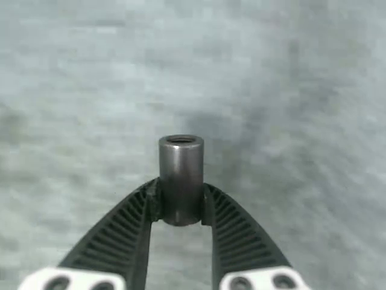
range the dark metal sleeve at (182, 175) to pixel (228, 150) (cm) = 3.6
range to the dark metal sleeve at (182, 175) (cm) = 10.9
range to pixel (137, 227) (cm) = 9.6
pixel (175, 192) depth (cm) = 11.0
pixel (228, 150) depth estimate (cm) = 13.6
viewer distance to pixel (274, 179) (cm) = 13.7
